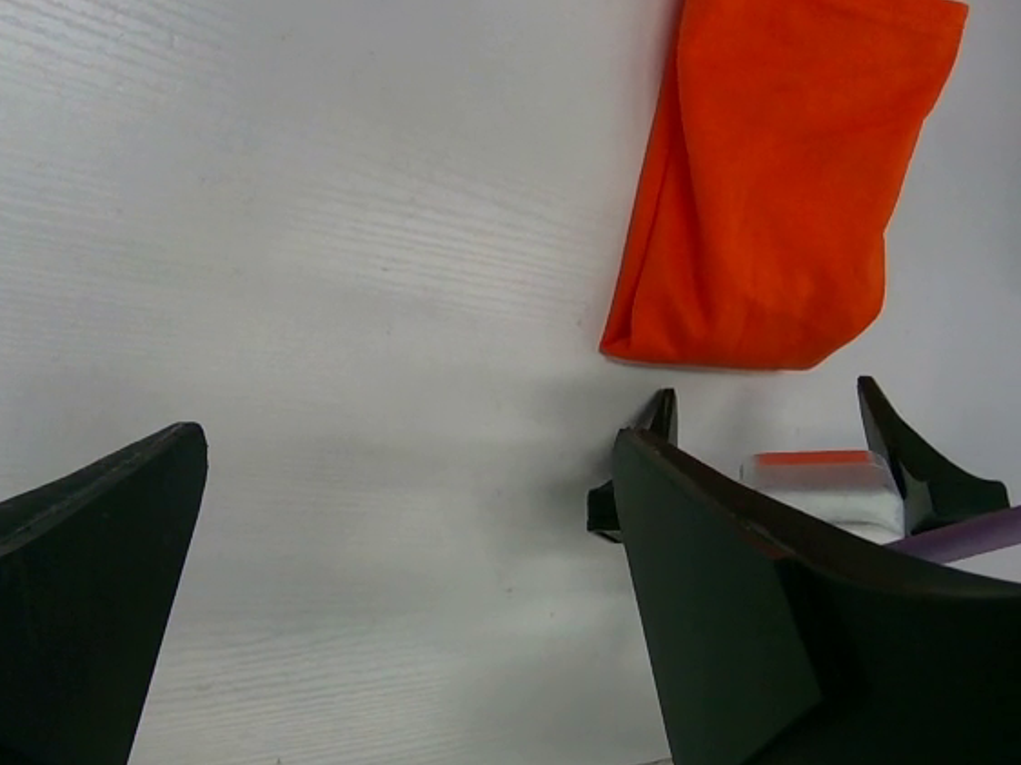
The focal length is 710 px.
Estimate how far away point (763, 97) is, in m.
0.320
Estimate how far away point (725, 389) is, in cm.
40.3
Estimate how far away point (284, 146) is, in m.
0.264
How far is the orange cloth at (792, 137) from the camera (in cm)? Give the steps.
Physical span ≈ 12.4 cm
Edges: (659, 105), (906, 166)
Apparent span = √((906 - 659)² + (166 - 105)²) = 254 px
Depth = focal length × physical span / apparent span = 710 × 12.4 / 254 = 34.7 cm
